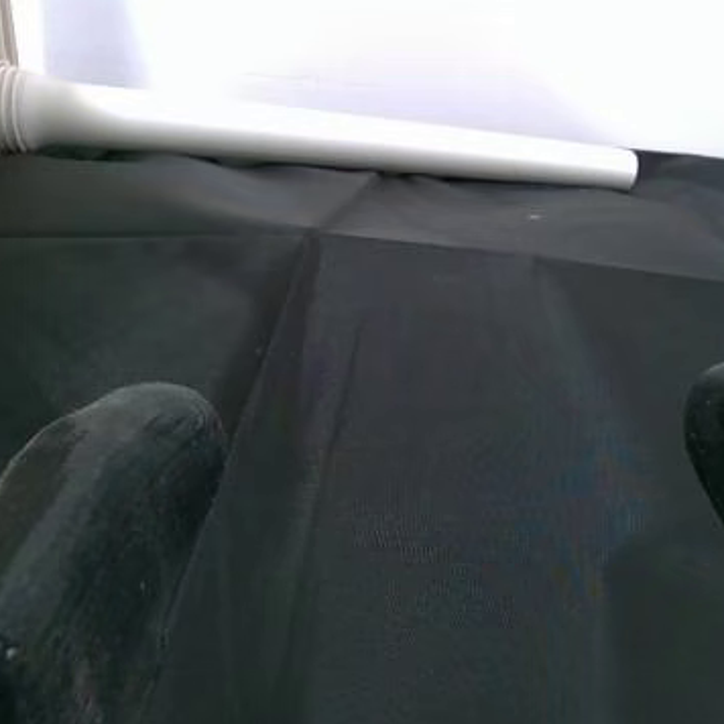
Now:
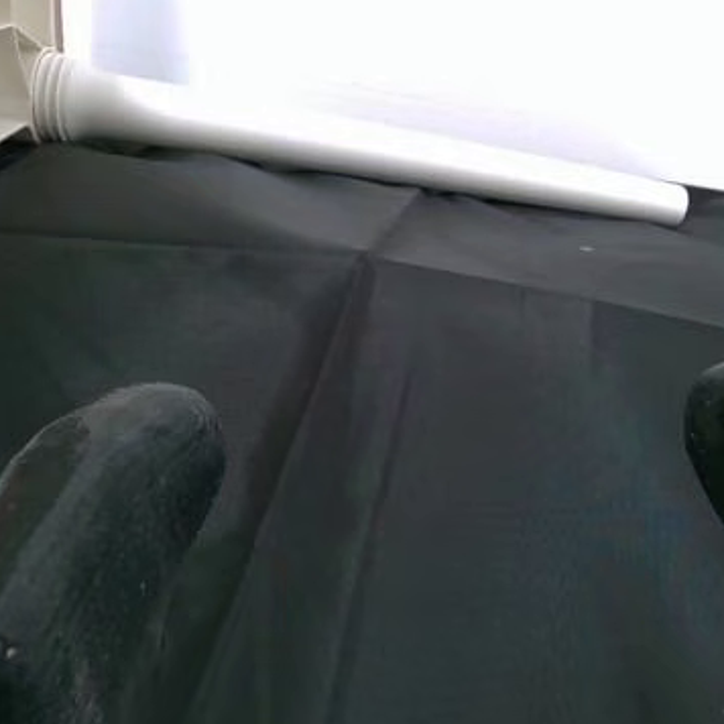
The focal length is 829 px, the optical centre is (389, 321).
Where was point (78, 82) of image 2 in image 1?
[32, 92]
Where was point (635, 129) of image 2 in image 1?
[584, 98]
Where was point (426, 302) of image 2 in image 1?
[376, 274]
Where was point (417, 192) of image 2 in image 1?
[373, 175]
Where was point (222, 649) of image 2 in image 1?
[177, 588]
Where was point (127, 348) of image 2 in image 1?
[87, 335]
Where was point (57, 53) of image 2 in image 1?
[10, 66]
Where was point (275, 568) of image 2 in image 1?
[227, 517]
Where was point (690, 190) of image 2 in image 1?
[640, 154]
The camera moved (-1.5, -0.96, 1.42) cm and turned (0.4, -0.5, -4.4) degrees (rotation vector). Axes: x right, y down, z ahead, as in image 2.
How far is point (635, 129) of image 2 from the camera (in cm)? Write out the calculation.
In image 1: (584, 98)
Lens distortion: small
Corrected for the turn = (584, 98) rotated by (-0.4, 0.5, 4.4) degrees = (608, 120)
Disparity in x = 608 - 635 = -27 px
Pixels from centre = 608 - 389 = 219 px
Depth = (focal length × move right - pixels from centre × move ahead) / disparity = (829 × (-1.5) - 219 × 1.42) / (-27) = (-1243.5 - 310.98) / (-27) = -1554.48 / (-27) = 57.6 cm
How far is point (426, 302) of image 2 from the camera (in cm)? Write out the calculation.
In image 1: (376, 274)
Lens distortion: small
Corrected for the turn = (376, 274) rotated by (-0.4, 0.5, 4.4) degrees = (387, 279)
Disparity in x = 387 - 426 = -39 px
Pixels from centre = 387 - 389 = -2 px
Depth = (focal length × move right - pixels from centre × move ahead) / disparity = (829 × (-1.5) - (-2) × 1.42) / (-39) = (-1243.5 - (-2.84)) / (-39) = -1240.66 / (-39) = 31.8 cm
